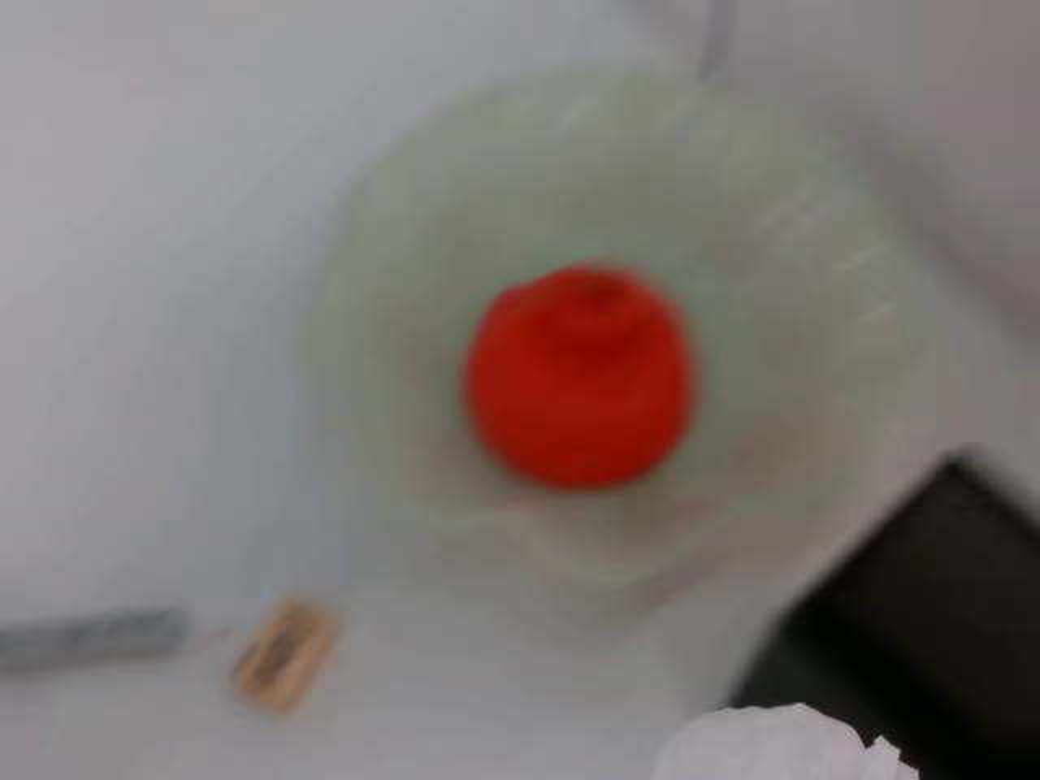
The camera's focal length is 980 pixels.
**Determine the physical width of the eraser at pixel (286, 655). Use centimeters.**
Around 2.6 cm across.

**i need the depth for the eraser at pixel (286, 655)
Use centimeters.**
32.7 cm from the camera.

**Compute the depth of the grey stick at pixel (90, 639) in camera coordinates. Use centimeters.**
I'd estimate 33.7 cm.

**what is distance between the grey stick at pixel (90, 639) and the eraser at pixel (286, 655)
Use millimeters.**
~70 mm

